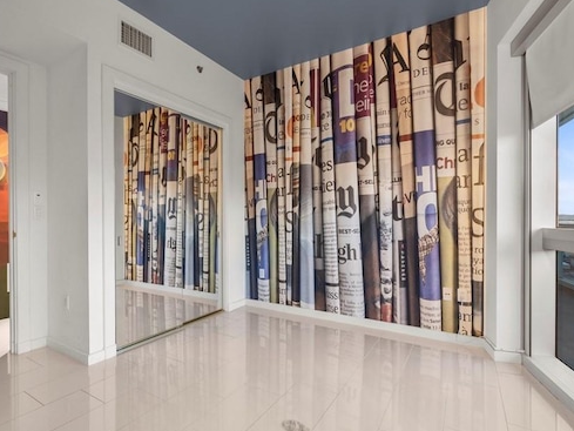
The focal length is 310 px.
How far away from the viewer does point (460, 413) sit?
1.60 meters

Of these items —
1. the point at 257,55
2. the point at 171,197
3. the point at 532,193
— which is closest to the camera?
the point at 532,193

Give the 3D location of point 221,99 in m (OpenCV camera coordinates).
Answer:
(-0.70, -1.24, 3.33)

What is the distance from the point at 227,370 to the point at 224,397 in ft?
1.06

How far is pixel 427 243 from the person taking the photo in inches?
101

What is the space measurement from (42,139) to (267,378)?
254cm

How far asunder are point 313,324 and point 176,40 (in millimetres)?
2934

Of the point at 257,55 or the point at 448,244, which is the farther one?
the point at 257,55

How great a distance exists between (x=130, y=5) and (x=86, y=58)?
593 mm

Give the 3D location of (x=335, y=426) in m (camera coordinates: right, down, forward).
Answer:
(0.24, 1.05, 1.51)

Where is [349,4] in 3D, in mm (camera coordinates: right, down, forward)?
(474, -1599, 2360)

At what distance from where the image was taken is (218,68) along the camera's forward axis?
3.30 metres

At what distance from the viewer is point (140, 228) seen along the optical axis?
3750mm

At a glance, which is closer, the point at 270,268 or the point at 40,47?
the point at 40,47

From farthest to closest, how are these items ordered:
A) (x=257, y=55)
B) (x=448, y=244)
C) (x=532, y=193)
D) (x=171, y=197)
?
(x=171, y=197)
(x=257, y=55)
(x=448, y=244)
(x=532, y=193)

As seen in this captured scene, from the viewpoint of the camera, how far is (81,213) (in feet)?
7.42

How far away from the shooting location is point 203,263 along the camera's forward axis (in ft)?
11.9

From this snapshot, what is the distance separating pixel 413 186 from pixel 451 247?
23.1 inches

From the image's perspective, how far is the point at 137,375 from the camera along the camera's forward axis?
2.02m

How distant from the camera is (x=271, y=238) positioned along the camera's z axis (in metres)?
3.44

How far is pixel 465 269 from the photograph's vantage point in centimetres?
245

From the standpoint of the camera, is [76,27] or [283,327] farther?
[283,327]

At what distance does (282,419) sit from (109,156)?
2126 mm
